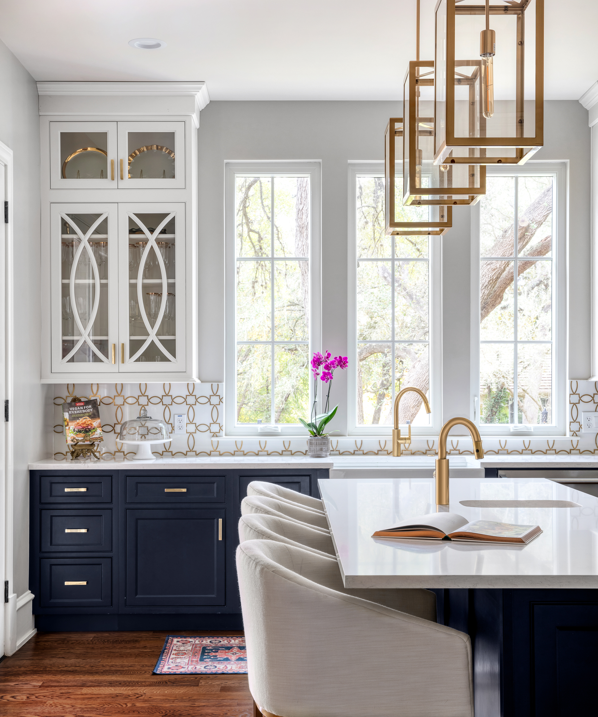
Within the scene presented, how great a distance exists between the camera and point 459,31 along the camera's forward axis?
4.91 ft

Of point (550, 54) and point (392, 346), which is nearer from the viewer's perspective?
point (550, 54)

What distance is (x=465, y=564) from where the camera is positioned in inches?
55.1

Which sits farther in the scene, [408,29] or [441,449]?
[408,29]

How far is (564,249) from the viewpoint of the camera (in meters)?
3.97

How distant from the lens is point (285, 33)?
10.1 feet

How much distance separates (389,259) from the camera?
3.98 m

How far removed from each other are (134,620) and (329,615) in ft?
7.78

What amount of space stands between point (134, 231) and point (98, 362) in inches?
30.4

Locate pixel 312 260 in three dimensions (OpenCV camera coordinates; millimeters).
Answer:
(84, -606, 3975)

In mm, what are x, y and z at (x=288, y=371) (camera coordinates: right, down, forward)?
(-64, 79, 3992)

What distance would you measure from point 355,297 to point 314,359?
1.76 feet

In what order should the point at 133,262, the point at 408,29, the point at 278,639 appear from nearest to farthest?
the point at 278,639 → the point at 408,29 → the point at 133,262

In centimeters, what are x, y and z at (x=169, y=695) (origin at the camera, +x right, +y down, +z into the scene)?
(-55, 143, 272)

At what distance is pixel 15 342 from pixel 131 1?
1702 millimetres

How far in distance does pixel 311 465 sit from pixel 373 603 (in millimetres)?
1910

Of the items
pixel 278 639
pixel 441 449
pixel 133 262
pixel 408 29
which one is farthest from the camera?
pixel 133 262

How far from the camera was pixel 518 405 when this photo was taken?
13.0ft

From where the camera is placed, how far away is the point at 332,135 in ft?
12.9

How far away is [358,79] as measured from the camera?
3617 mm

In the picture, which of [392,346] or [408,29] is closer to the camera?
[408,29]

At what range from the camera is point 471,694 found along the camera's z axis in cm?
147

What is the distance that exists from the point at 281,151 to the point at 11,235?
1645mm
